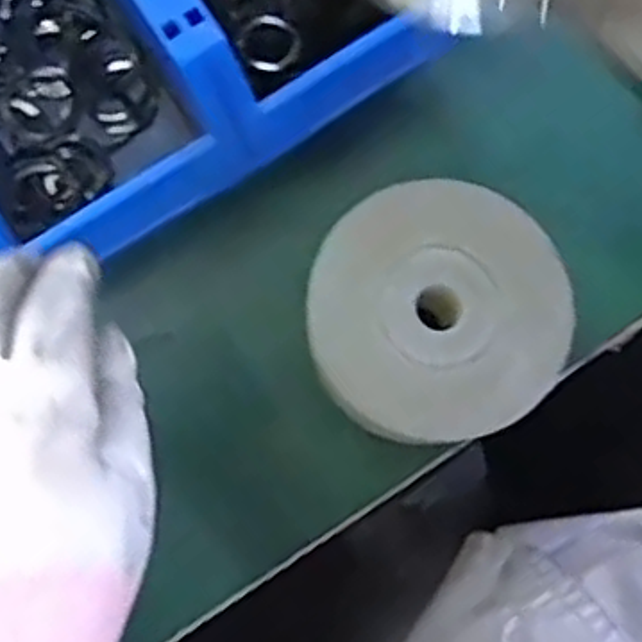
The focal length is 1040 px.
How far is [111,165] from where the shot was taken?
16.54 inches

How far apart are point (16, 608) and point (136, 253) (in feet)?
0.574

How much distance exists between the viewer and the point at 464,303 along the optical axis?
355mm

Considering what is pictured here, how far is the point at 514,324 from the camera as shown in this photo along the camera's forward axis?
0.353 m

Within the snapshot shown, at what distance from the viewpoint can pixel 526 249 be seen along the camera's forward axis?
14.03 inches

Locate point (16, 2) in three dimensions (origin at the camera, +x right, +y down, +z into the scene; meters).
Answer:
(-0.131, -0.137, 0.427)

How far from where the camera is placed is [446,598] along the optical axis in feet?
1.544

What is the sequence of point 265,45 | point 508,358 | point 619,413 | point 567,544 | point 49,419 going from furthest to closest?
point 619,413 > point 567,544 > point 265,45 > point 508,358 > point 49,419

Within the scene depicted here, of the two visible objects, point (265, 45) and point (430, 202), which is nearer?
point (430, 202)

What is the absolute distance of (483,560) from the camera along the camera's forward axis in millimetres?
479

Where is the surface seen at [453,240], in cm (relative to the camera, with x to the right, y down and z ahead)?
(4.5, -2.8, 35.9)

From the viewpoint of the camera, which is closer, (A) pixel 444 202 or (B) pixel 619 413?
(A) pixel 444 202

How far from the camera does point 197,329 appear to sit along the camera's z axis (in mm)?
404

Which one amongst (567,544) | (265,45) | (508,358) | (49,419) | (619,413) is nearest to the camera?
(49,419)

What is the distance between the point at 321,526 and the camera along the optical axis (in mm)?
397

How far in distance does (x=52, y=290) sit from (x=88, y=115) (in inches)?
5.76

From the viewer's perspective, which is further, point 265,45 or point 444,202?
point 265,45

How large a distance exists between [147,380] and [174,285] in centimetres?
3.8

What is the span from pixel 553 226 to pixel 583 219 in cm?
1.2

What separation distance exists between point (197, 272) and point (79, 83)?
9.7cm

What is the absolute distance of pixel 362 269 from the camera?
14.06 inches

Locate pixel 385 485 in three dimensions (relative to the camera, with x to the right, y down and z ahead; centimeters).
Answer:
(2.3, 6.0, 40.0)

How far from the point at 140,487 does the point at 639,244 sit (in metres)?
0.233
